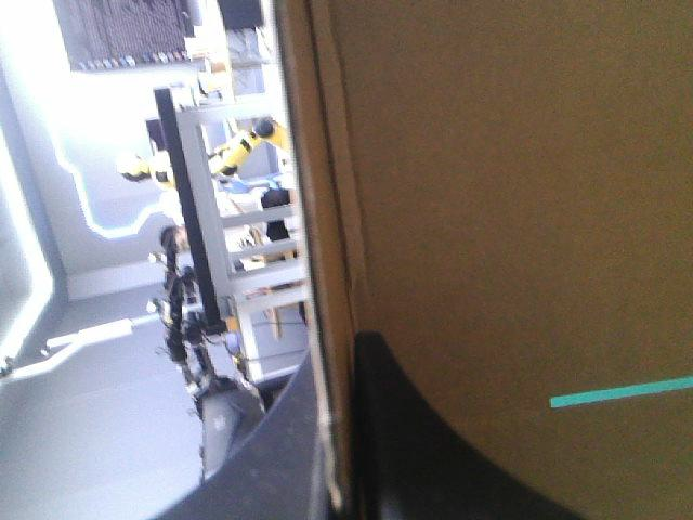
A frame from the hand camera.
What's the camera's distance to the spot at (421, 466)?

Around 0.07 metres.

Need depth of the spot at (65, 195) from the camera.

The depth is 5.01 metres.

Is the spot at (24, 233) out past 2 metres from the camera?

Yes.

